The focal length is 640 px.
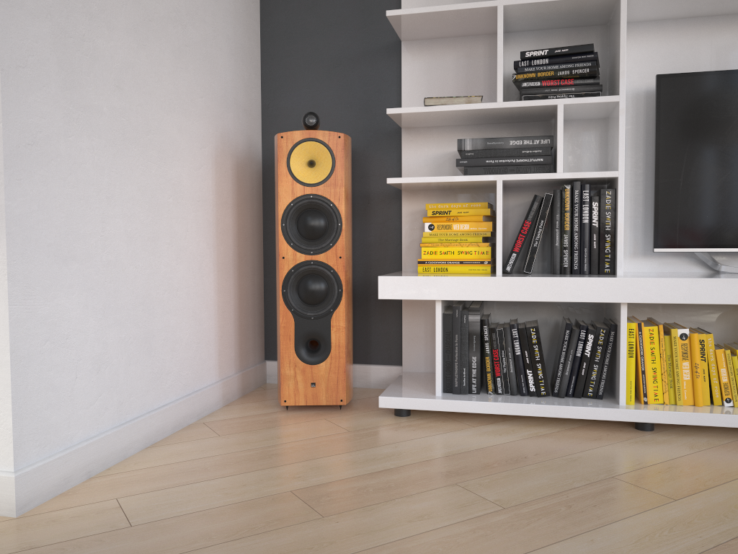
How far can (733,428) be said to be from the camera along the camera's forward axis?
2098 millimetres

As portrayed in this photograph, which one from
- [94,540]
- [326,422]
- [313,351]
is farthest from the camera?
[313,351]

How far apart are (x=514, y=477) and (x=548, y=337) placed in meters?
0.96

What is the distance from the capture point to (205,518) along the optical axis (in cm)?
143

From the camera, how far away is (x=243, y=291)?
262cm

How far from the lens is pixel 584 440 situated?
1976mm

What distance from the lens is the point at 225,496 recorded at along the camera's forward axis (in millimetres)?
1549

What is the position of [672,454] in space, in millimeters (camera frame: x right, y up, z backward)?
(876, -510, -1844)

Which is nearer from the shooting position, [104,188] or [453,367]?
[104,188]

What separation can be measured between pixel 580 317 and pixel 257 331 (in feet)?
4.38

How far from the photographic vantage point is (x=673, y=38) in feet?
7.75

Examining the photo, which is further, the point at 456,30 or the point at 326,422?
the point at 456,30

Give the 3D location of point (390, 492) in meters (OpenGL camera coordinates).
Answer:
(0.05, -0.53, -1.57)

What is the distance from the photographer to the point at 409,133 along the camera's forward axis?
2.61 m

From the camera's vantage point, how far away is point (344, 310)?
2.31 m

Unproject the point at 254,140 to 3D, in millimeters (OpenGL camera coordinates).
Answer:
(-486, 580, -2717)

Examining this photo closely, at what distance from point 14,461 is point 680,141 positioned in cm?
226

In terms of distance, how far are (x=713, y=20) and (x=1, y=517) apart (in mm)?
2702

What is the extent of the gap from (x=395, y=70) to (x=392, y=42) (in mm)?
112

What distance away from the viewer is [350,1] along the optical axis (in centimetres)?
266

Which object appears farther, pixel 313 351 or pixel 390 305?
pixel 390 305

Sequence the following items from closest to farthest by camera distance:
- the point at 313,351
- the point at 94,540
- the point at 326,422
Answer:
the point at 94,540 → the point at 326,422 → the point at 313,351

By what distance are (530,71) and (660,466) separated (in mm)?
1363
